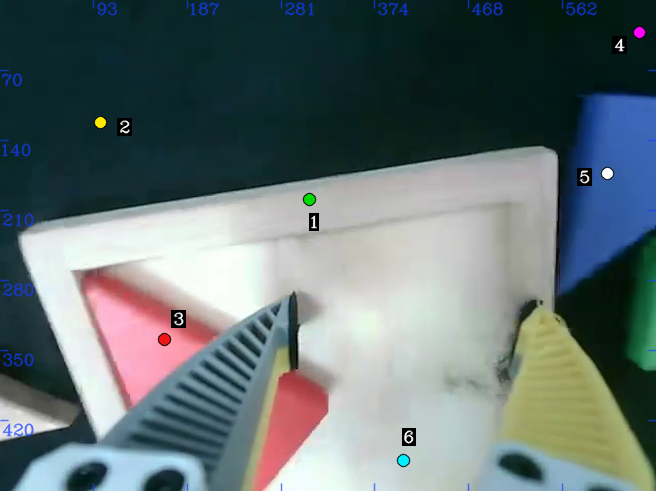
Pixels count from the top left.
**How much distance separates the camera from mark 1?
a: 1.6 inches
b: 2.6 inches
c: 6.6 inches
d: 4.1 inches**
d

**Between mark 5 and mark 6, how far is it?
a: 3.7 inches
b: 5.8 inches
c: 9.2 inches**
a

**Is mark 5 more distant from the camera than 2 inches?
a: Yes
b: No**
a

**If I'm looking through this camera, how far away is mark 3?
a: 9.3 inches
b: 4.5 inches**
b

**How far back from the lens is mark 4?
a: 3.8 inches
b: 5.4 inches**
a

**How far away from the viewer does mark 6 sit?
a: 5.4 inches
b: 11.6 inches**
a

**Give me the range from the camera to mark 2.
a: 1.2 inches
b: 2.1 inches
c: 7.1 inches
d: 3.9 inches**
d

